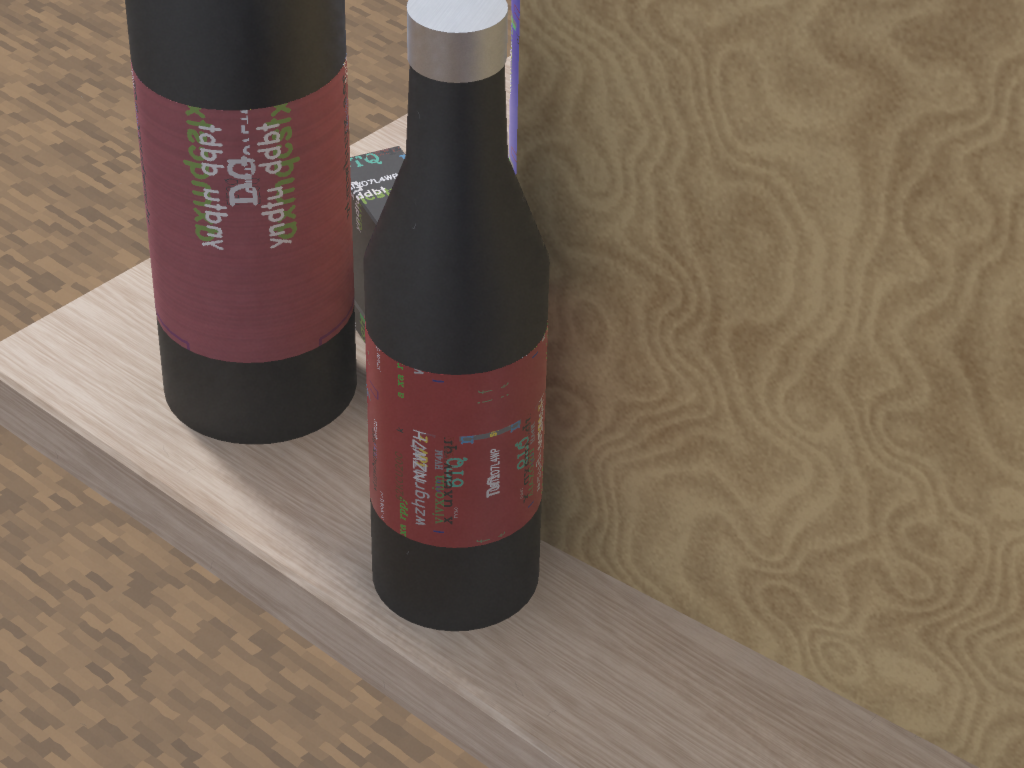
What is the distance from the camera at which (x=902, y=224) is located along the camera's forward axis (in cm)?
66.8

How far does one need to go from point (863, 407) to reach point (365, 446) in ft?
0.78

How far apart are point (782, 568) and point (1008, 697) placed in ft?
0.28

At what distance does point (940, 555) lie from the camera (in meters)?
0.73

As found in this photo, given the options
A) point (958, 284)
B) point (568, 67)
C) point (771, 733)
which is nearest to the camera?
point (958, 284)

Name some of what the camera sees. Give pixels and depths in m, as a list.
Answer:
- bottle (456, 340): 0.728 m

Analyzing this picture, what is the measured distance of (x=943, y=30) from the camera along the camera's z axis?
62.6 centimetres

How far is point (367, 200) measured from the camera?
35.10 inches

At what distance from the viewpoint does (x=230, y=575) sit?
861 mm

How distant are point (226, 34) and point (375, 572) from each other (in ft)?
0.64

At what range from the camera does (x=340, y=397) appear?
0.90 m

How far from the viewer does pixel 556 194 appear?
2.460ft

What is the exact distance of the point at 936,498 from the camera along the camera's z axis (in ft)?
2.35

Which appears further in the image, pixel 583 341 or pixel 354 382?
pixel 354 382

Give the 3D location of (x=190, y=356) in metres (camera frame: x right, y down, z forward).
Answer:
(-0.120, -0.010, 0.867)

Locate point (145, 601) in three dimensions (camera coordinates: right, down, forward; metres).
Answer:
(-0.293, 0.174, 1.854)

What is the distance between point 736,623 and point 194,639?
3.531ft

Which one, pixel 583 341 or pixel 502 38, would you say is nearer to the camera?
pixel 502 38
